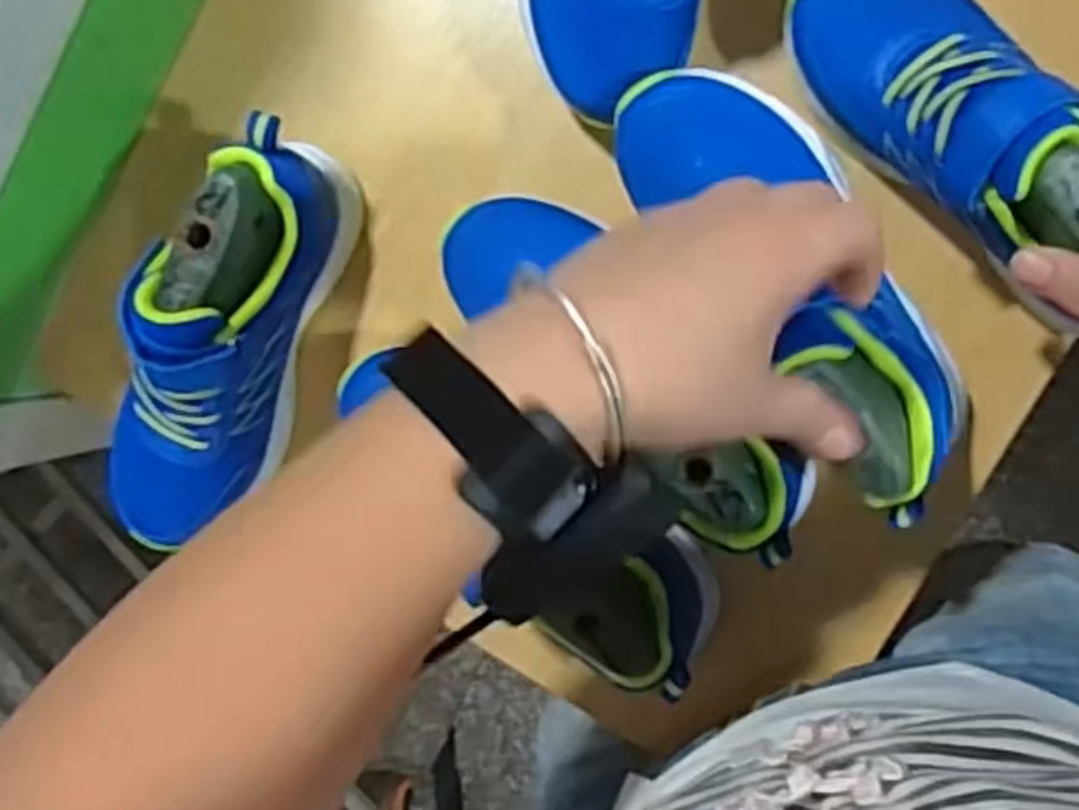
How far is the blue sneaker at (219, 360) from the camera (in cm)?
52.6
